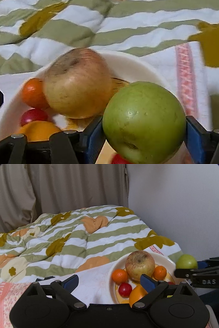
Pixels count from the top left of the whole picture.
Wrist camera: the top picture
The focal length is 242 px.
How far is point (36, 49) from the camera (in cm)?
57.8
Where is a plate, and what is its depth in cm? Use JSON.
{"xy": [139, 67], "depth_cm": 25.3}
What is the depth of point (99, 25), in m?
0.68
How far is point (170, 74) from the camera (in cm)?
28.6
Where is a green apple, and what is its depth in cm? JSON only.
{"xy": [144, 123], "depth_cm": 11.4}
